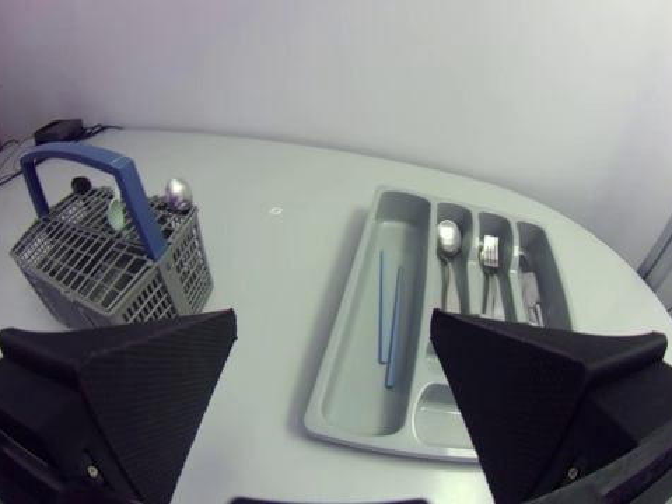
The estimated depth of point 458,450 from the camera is 21.7 cm.
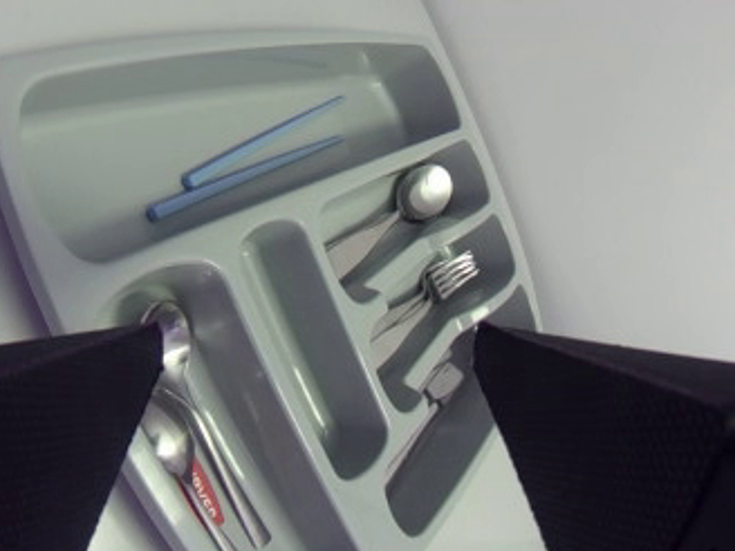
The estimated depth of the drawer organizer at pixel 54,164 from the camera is 17.5 cm.
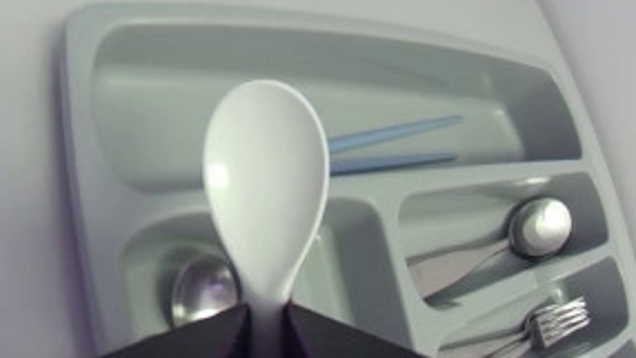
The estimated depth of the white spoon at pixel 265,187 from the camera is 10.5 cm.
